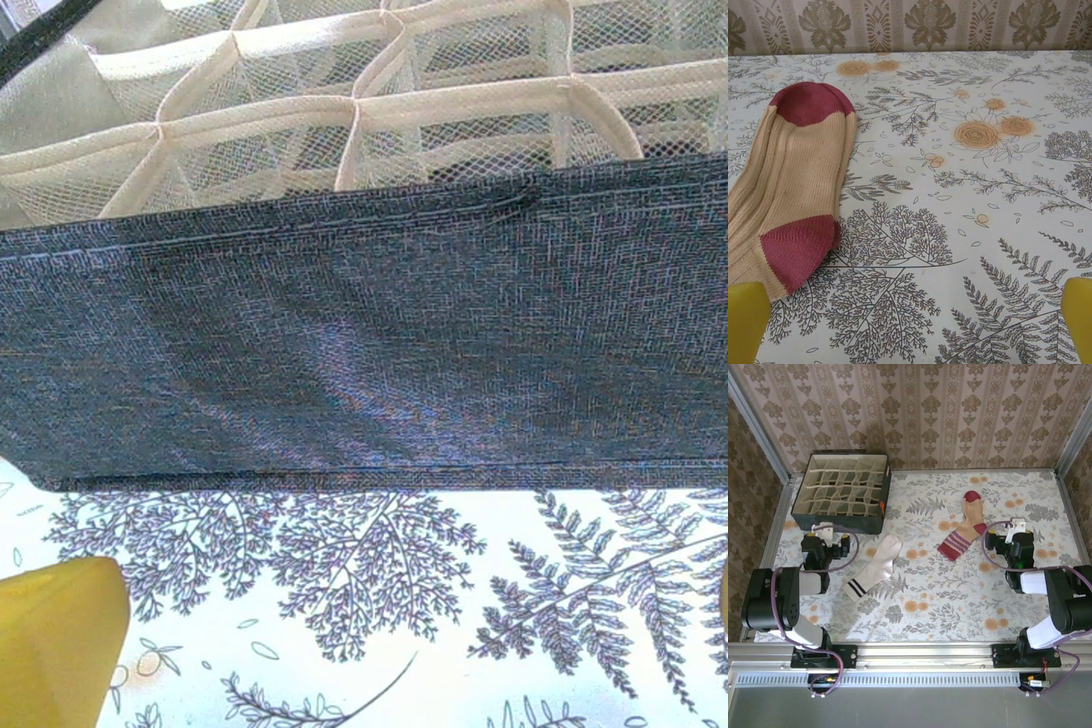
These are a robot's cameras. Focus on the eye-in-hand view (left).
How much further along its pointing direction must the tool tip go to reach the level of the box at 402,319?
Approximately 47mm.
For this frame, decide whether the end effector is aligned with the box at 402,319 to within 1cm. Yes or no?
no
